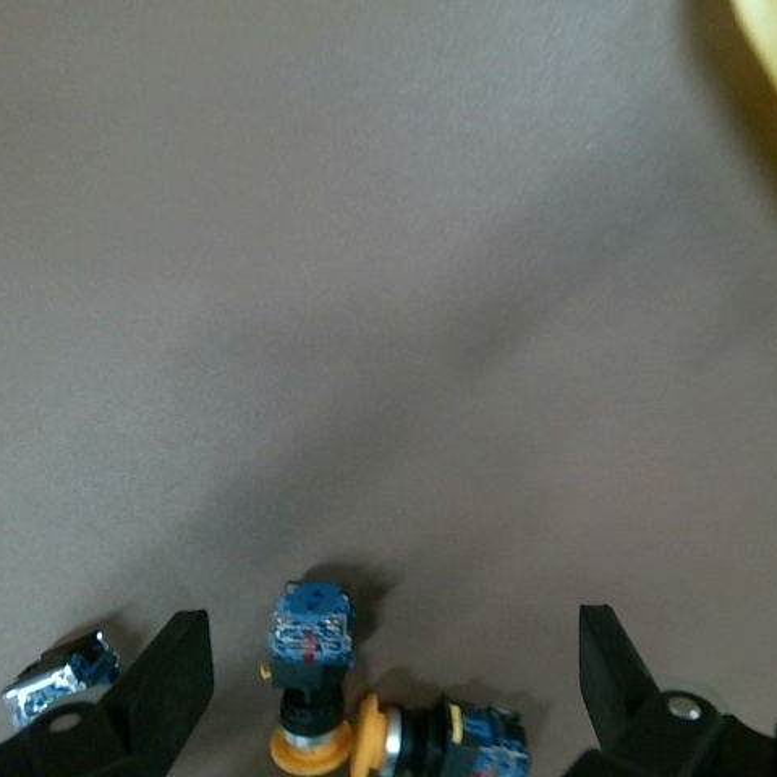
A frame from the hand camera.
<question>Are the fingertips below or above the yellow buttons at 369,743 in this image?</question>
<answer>above</answer>
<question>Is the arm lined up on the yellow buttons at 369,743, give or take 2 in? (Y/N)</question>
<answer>N</answer>
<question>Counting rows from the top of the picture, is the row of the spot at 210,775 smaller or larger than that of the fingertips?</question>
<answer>larger</answer>
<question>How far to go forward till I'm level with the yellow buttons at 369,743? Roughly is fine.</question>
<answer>0.11 m</answer>
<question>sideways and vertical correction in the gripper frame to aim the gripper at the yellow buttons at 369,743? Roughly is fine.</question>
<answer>0.02 m left, then 0.11 m down</answer>
